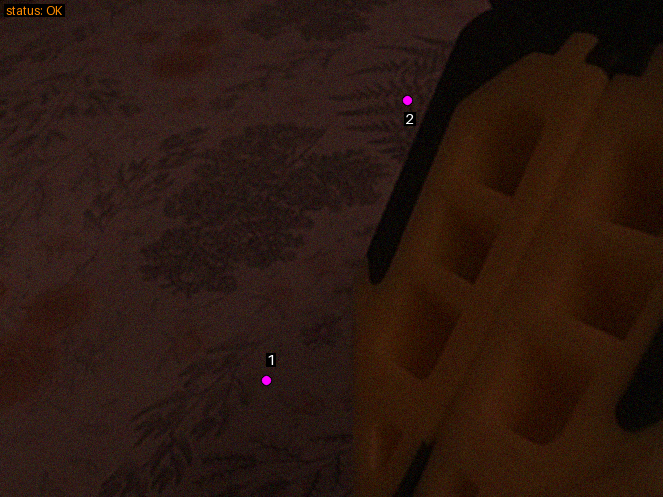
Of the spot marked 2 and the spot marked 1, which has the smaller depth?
the spot marked 1
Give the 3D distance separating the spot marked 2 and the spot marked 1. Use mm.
239 millimetres
